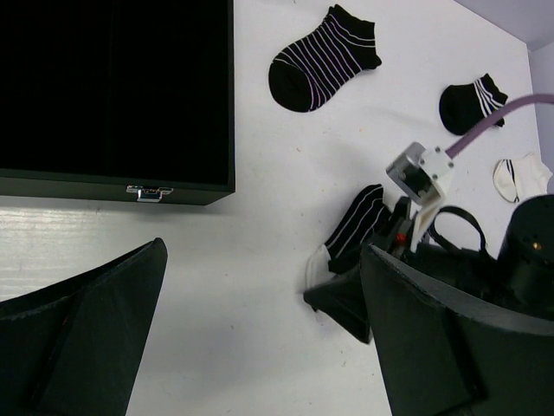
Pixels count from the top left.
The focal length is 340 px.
How far back from the lens is the latch at x=149, y=193? Use a full sentence.
The latch at x=149, y=193 is at a depth of 0.241 metres.
From the camera's point of view, is the point at x=486, y=26 more than 0.4 metres away?
Yes.
What is the direct line distance between the latch at x=149, y=193 and the point at x=114, y=237? Use a full sentence.
A string stretched from the latch at x=149, y=193 to the point at x=114, y=237 would measure 0.077 metres.
How far from the camera would you say the point at x=287, y=180 is? Use a full sentence.
The point at x=287, y=180 sits 0.384 metres from the camera.
Is the point at x=114, y=237 out past 0.5 metres from the camera?
No.
Okay, the point at x=305, y=248 versus the point at x=480, y=38: which one's closer to the camera? Use a full sentence.
In this photo, of the point at x=305, y=248 and the point at x=480, y=38, the one closer to the camera is the point at x=305, y=248.
Please identify which of the point at x=344, y=186 and the point at x=273, y=382 is nearest the camera. Use a full sentence.
Between the point at x=344, y=186 and the point at x=273, y=382, the one more in the foreground is the point at x=273, y=382.
